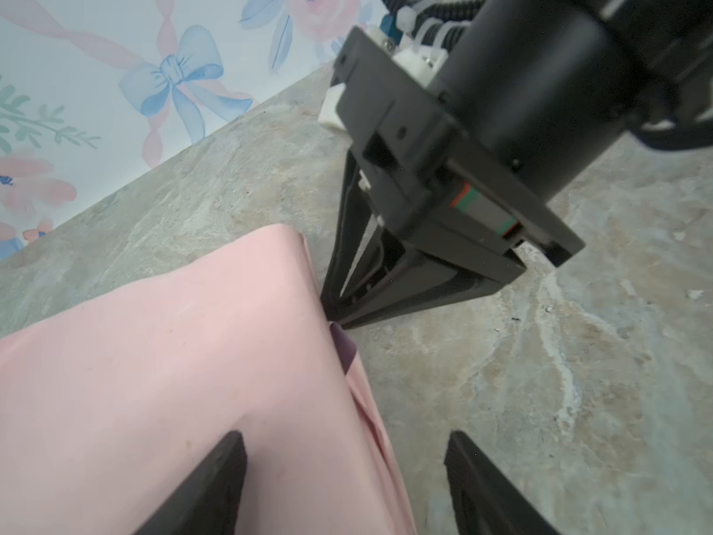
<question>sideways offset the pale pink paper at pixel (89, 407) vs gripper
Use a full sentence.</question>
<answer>The lateral shift required before the jaws line up with the pale pink paper at pixel (89, 407) is 110 mm left.</answer>
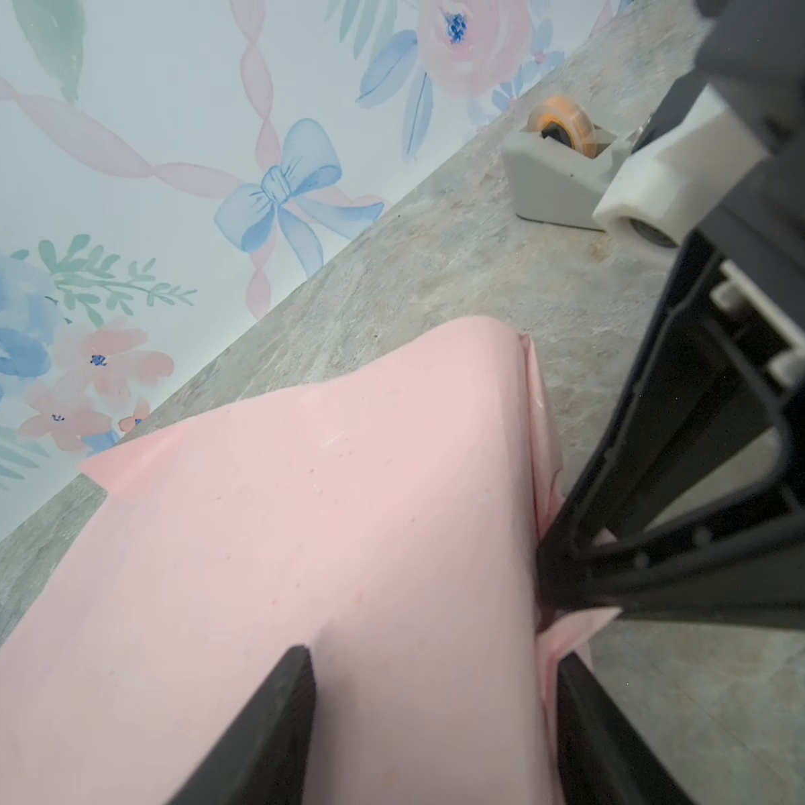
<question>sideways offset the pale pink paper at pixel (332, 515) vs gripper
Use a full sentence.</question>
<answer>The lateral shift required before the jaws line up with the pale pink paper is 29 mm left.</answer>
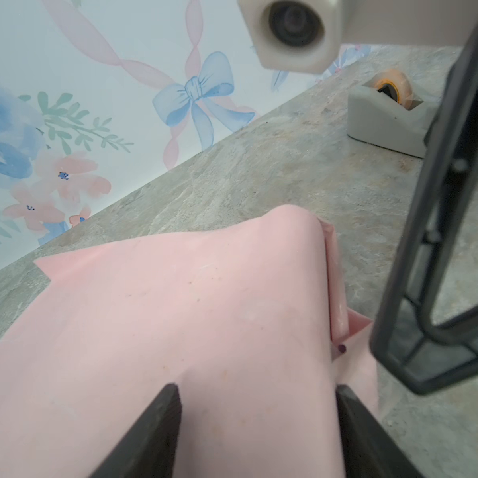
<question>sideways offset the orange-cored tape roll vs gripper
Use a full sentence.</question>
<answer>The lateral shift required before the jaws line up with the orange-cored tape roll is 142 mm right.</answer>
